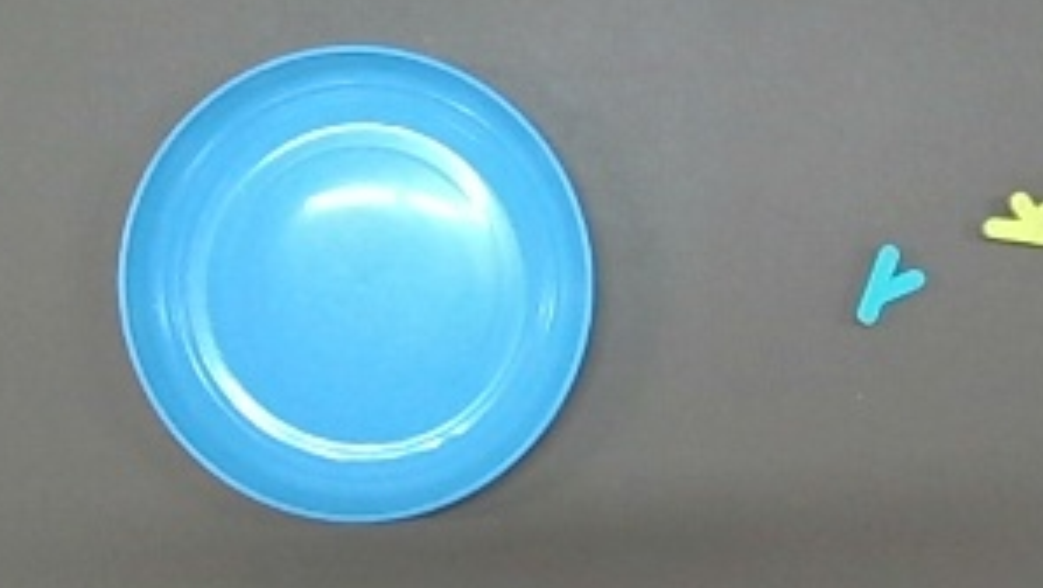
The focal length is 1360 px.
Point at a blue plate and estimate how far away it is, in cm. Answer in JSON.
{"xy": [355, 257], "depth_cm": 58.0}
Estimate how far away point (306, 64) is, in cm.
56.6
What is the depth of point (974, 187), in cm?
57.5
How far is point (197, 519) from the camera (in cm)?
59.5
